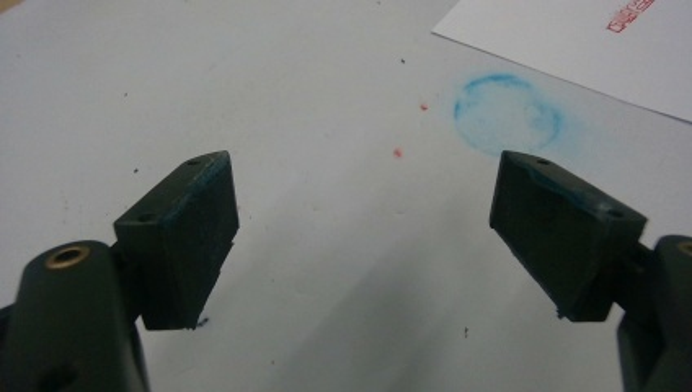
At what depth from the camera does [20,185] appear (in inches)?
7.57

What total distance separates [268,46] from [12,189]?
0.534 feet

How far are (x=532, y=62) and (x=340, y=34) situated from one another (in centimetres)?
10.7

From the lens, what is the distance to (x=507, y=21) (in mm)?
192

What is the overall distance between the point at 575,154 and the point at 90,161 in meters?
0.241

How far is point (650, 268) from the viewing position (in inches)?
2.62

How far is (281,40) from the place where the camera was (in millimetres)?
217

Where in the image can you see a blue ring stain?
(508, 112)

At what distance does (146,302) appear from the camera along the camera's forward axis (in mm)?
76

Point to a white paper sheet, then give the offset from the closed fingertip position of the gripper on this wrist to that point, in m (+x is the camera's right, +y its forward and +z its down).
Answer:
(588, 49), offset (0.115, 0.066, -0.068)

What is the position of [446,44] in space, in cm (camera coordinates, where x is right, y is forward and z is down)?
(5.4, 19.1, -8.2)

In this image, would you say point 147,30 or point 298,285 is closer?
point 298,285

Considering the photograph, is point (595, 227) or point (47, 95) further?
point (47, 95)

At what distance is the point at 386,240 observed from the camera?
14.3cm

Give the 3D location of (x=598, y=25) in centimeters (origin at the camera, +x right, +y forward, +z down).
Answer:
(12.9, 18.0, -8.7)

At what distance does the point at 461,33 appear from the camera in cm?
19.3

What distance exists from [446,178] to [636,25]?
131 millimetres

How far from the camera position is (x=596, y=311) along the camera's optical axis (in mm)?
76

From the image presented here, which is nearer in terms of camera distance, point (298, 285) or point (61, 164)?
point (298, 285)
